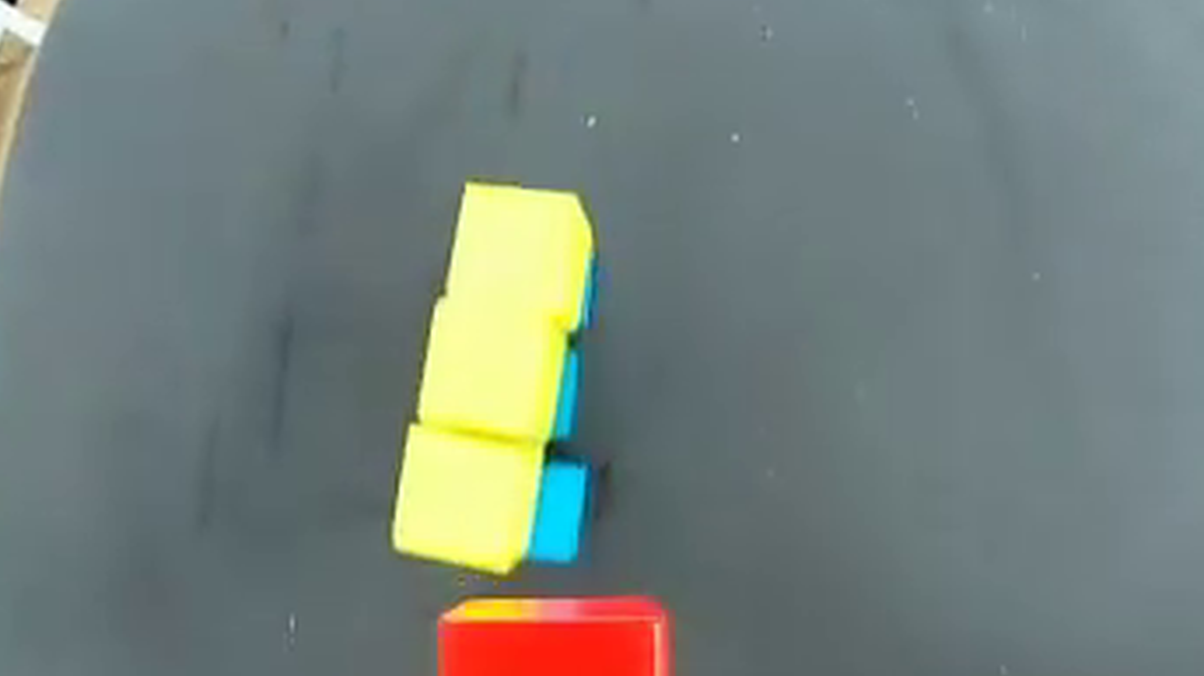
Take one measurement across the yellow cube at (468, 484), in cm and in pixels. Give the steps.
Physical size ≈ 3.2 cm
Edge pixels: (454, 562), (478, 435)
Size in the image = √((478 - 454)² + (562 - 435)²) = 129 px
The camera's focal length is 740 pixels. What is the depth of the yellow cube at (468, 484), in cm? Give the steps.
Distance from the camera = focal length × physical size / size in the image = 740 × 3.2 / 129 = 18.4 cm
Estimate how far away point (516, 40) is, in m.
0.272
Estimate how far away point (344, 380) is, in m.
0.280
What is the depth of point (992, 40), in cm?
24.3
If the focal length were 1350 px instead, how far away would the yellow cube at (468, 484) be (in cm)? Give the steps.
Distance from the camera = focal length × physical size / size in the image = 1350 × 3.2 / 129 = 33.5 cm
